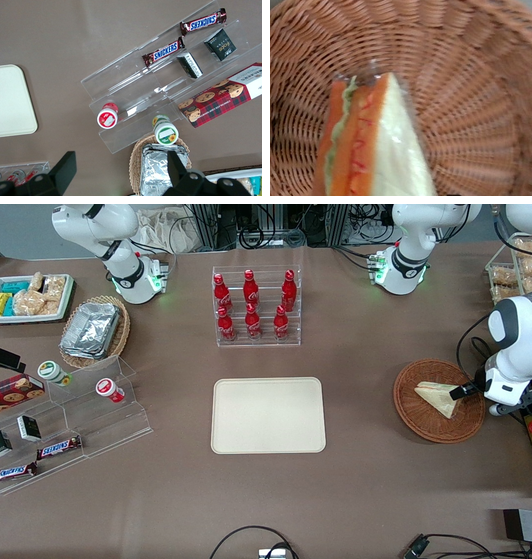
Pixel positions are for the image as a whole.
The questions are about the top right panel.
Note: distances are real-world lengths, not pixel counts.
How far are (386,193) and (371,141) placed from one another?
0.106 feet

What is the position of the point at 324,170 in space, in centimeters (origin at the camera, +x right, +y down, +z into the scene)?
(-4.7, 4.5, 20.3)

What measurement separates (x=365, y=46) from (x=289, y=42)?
0.06 metres

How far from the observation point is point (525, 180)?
297 mm

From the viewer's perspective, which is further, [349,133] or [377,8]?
[377,8]

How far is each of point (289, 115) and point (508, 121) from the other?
7.47 inches

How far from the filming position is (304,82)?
11.04 inches

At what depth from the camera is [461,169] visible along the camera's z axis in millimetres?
302

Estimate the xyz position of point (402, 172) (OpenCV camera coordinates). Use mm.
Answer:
(1, 48, 216)

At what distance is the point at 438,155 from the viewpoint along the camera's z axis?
0.979 ft

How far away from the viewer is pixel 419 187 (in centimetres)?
22.6

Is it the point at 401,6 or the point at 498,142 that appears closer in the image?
the point at 401,6

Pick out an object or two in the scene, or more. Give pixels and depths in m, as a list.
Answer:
- sandwich (376, 153): 0.201 m

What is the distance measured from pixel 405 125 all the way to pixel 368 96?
34 millimetres

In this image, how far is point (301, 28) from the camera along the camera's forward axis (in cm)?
24.8

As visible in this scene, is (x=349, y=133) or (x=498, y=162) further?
(x=498, y=162)

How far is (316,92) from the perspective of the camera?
283mm

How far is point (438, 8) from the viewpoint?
0.25 metres
